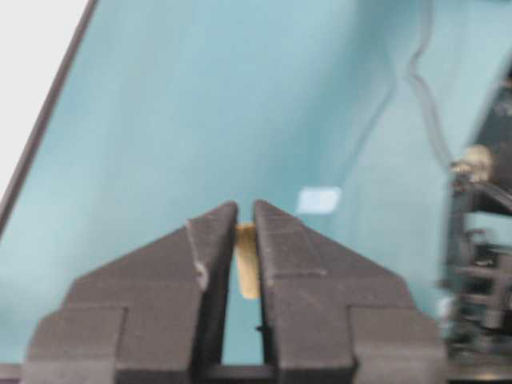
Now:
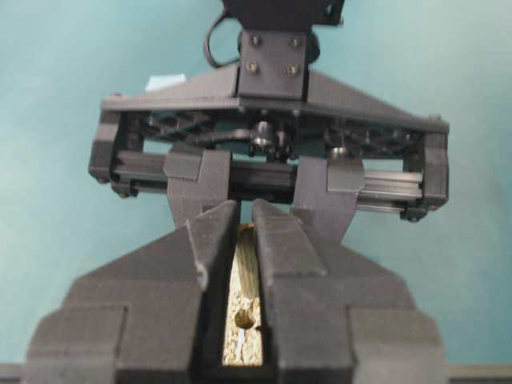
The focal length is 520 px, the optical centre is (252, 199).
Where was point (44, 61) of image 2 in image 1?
[177, 159]
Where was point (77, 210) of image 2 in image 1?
out of view
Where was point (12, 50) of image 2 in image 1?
[138, 137]
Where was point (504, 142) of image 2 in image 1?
out of view
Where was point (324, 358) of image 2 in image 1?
on the gripper
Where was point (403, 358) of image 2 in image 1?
on the gripper
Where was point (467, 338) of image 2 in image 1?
out of view
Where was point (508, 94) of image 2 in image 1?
out of view
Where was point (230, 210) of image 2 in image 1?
on the gripper
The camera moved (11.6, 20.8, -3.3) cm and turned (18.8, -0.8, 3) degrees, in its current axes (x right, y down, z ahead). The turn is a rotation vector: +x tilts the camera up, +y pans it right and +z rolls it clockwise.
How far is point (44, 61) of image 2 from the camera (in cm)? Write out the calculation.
Same point in image 1: (177, 159)
Lens distortion: small
Without the rotation = (177, 159) rotated by (-18.8, 0.8, -3) degrees = (185, 336)
Shift in y = 336 − 61 = 275 px
Pixels from centre = 336 − 199 = 137 px
Depth = (focal length × move down − pixels from centre × move ahead) / shift = (520 × 20.8 − 137 × (-3.3)) / 275 = (10816 − (-452.1)) / 275 = 11268.1 / 275 = 41.0 cm
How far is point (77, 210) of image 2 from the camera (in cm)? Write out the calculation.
Same point in image 1: out of view, so can't triangulate
Estimated depth ≈ 29.6 cm
